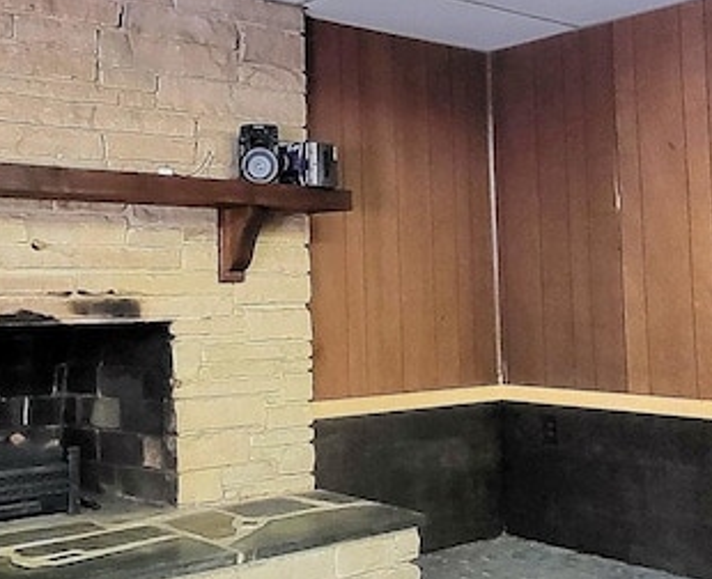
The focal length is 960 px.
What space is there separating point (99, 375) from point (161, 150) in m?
1.00

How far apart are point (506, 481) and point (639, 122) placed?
1.79m

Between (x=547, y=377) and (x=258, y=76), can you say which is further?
(x=547, y=377)

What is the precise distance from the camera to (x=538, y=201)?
4703 millimetres

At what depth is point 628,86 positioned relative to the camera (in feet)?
14.3

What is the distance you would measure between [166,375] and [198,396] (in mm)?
146

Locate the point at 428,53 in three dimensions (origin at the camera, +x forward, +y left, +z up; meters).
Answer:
(4.61, -0.33, 1.11)

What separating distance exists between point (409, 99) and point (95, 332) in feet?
5.92

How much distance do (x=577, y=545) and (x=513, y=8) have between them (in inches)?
94.7

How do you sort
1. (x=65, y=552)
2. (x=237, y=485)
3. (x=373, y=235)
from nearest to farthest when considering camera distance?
(x=65, y=552) → (x=237, y=485) → (x=373, y=235)

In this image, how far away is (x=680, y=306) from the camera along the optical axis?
416 cm

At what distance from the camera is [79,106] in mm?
3327

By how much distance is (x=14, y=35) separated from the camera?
125 inches

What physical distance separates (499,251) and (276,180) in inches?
61.9

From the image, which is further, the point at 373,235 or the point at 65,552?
the point at 373,235

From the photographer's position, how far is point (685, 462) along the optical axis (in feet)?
13.4

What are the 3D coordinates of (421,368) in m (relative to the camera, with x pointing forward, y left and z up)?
(4.49, -0.30, -0.37)

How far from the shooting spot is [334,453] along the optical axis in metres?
4.09

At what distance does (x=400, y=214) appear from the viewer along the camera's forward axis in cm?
446

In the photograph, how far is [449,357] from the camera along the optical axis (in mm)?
4615

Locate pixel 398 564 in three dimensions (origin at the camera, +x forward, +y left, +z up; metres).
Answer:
(3.43, -0.15, -0.98)

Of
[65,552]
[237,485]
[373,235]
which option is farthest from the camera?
[373,235]

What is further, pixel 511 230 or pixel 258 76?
pixel 511 230
